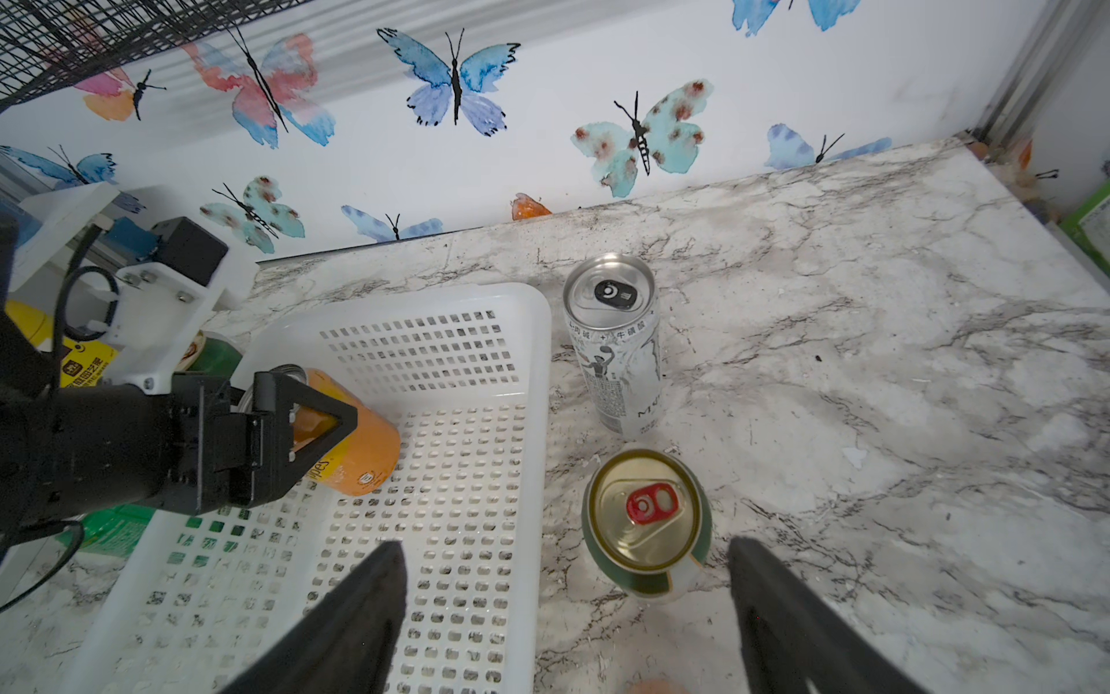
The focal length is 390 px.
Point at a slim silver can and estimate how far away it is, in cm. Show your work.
Pixel: (618, 372)
Edges: (575, 351), (658, 341)
Span in the image = √((658 - 575)² + (351 - 341)²) = 84 px
Physical span ≈ 4.9 cm
Distance = focal length · physical span / span in the image = 390 · 4.9 / 84 = 22.8 cm
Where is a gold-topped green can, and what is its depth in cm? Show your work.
Pixel: (645, 523)
Edges: (602, 570), (695, 477)
Span in the image = √((695 - 602)² + (570 - 477)²) = 132 px
Physical span ≈ 6.1 cm
Distance = focal length · physical span / span in the image = 390 · 6.1 / 132 = 18.0 cm
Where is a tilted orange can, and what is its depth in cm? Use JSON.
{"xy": [361, 456], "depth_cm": 29.9}
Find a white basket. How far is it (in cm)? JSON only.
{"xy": [536, 384], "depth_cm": 24.5}
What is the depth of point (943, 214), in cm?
36.9
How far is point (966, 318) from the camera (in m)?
0.313
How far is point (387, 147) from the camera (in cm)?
46.9
